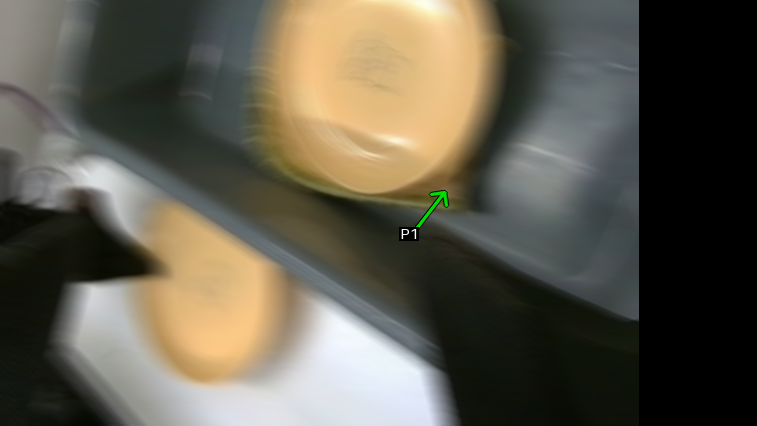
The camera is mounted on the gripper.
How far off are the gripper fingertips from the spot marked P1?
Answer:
About 29.4 centimetres
